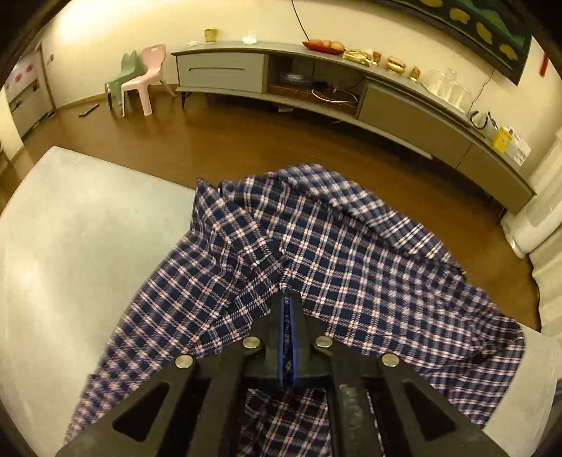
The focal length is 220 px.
Prompt: Who's farther from the camera here, the spot at pixel (138,264) or the spot at pixel (309,97)?
[1] the spot at pixel (309,97)
[2] the spot at pixel (138,264)
Response: [1]

Prompt: Of the spot at pixel (321,211) and the spot at pixel (175,243), which one is farther from the camera?
[1] the spot at pixel (321,211)
[2] the spot at pixel (175,243)
Response: [1]

Prompt: Estimate, in the real 3D scene, the distance from the spot at pixel (230,208) to the spot at pixel (309,97).
[1] 48.6 centimeters
[2] 102.1 centimeters
[3] 214.4 centimeters
[4] 450.3 centimeters
Response: [2]

